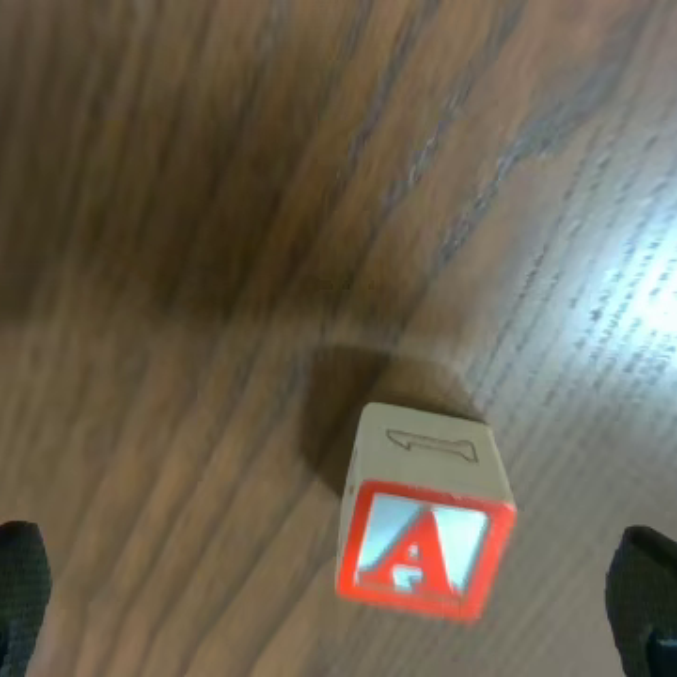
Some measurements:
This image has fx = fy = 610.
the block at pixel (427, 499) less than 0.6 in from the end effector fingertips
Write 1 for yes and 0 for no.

0

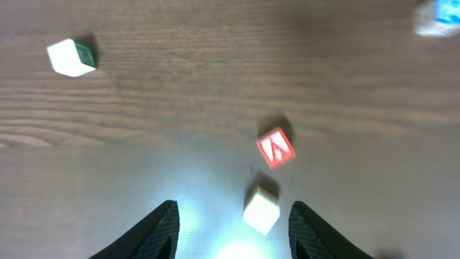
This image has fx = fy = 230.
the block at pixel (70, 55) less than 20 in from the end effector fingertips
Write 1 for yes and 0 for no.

1

